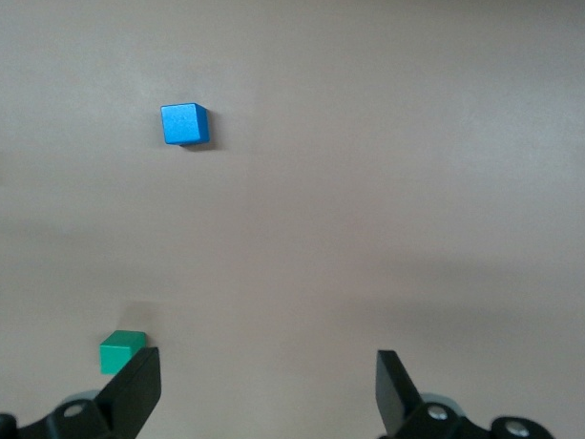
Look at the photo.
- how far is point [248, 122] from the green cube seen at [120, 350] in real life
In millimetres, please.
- approx 391 mm
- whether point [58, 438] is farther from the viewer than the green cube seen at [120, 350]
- Nope.
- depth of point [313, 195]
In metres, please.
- Depth: 0.548 m.
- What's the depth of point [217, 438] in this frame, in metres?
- Looks like 0.624 m.
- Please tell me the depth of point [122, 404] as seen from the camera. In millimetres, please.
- It's roughly 117 mm from the lens.
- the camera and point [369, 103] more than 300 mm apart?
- Yep.
